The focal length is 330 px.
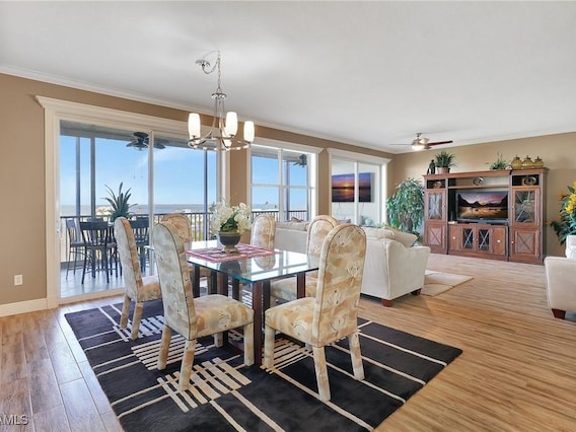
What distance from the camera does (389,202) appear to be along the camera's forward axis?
858 cm

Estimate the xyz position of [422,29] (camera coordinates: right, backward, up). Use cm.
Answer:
(108, -267, 150)

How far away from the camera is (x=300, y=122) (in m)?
5.79

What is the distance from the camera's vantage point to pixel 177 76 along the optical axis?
11.9 ft

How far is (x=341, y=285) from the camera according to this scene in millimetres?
1998

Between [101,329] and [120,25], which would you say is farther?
[101,329]

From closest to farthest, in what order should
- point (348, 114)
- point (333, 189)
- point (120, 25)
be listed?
1. point (120, 25)
2. point (348, 114)
3. point (333, 189)

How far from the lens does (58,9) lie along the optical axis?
7.72ft

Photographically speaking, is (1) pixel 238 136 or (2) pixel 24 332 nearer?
(2) pixel 24 332

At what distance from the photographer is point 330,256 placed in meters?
1.89

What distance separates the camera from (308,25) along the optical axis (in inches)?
102

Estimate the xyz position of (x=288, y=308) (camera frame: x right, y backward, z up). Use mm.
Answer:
(3, -2242, -632)

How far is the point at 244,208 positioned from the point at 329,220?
863 mm

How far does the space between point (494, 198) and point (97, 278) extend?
7.62 meters

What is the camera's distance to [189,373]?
2096 millimetres

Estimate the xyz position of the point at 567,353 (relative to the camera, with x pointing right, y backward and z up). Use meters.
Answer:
(2.21, -2.63, -1.09)

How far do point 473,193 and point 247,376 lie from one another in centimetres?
700

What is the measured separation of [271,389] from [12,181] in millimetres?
3440

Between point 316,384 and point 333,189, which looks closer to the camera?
point 316,384

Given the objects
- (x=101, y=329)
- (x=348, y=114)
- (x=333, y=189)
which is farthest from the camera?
(x=333, y=189)

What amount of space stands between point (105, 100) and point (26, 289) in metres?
2.35

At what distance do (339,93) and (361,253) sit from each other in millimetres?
2865

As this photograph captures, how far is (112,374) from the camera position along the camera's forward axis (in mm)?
2257
